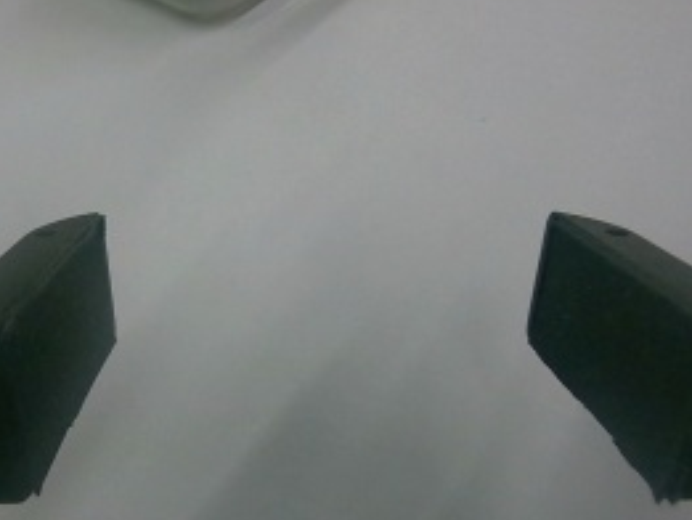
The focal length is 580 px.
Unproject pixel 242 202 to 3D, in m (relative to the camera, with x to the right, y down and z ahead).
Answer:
(-0.032, -0.017, 0.172)

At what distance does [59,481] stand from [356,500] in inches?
2.67

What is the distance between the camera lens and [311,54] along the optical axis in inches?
8.36

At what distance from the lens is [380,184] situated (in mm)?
173

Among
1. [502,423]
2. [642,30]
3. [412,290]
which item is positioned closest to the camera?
[502,423]

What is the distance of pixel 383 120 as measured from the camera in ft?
0.62

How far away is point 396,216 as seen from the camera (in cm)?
16.5

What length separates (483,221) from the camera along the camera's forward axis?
0.532 feet

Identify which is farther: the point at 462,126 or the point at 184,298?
the point at 462,126

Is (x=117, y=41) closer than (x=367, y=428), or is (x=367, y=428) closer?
(x=367, y=428)

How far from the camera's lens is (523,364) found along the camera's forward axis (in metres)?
0.14

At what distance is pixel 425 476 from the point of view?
0.12 m

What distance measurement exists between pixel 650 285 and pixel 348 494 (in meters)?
0.07

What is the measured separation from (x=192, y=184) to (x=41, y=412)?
0.11 meters

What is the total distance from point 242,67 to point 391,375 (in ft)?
0.44

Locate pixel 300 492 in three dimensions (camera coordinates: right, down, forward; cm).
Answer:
(-1.0, 5.0, 12.2)

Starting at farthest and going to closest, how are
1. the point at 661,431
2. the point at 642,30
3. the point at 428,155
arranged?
the point at 642,30, the point at 428,155, the point at 661,431

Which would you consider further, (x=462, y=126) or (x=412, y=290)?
(x=462, y=126)

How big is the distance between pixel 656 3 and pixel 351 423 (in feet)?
0.61

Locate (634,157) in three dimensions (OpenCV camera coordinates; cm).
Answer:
(8.1, -2.9, 17.2)

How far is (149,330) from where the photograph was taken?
14.7cm

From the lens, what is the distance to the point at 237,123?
193mm

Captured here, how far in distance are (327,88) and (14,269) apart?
5.60 inches
